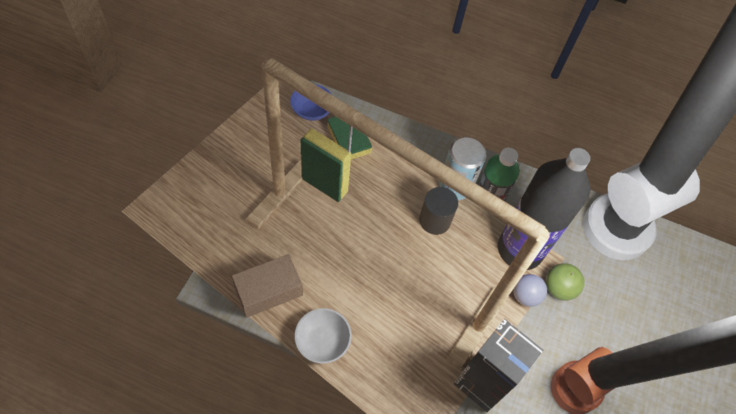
depth at the bowl at [323, 335]: 112.9 centimetres.
depth at the bottle at [501, 173]: 118.0 centimetres.
depth to the box at [498, 365]: 94.0 centimetres.
distance from the sponge at [342, 137] to the bowl at [323, 335]: 38.9 centimetres.
nearer of the point at [628, 9] and the sponge at [342, 137]: The sponge at [342, 137].
distance from camera to the point at [503, 337]: 96.1 centimetres.
Distance (the point at [595, 185], the box at [498, 365]): 133.2 centimetres.
